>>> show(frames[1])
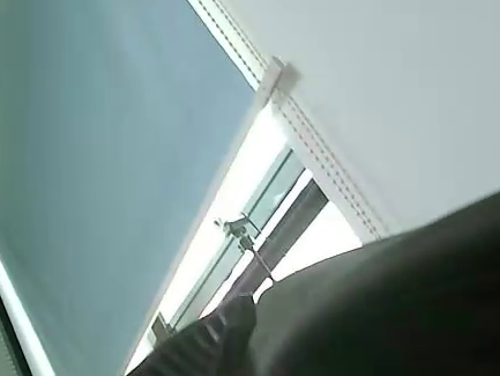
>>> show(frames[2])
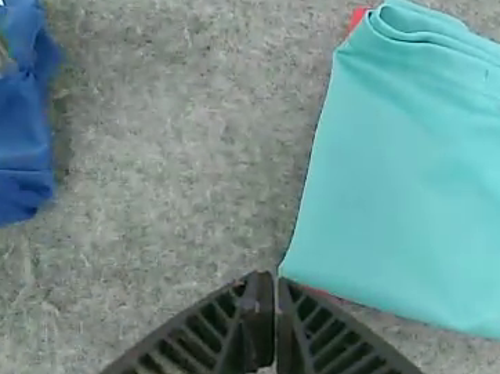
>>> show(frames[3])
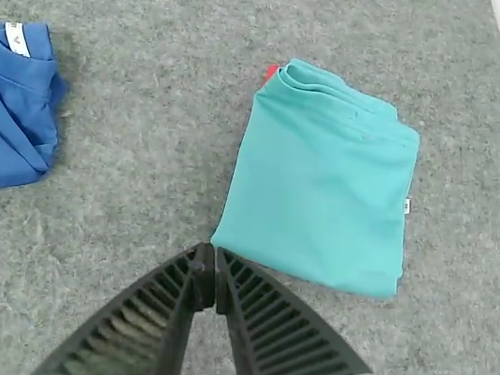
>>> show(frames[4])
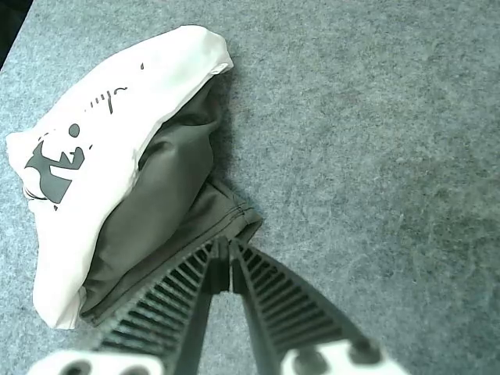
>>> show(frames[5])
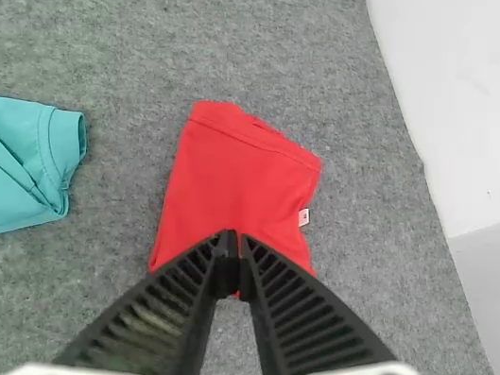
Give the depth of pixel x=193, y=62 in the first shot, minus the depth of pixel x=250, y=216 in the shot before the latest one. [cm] 46.4 centimetres.
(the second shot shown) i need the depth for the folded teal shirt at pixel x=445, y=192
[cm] 31.5 centimetres.
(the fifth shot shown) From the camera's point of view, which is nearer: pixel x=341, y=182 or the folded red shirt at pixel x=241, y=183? The folded red shirt at pixel x=241, y=183.
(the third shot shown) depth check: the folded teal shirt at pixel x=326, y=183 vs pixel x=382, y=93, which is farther Pixel x=382, y=93.
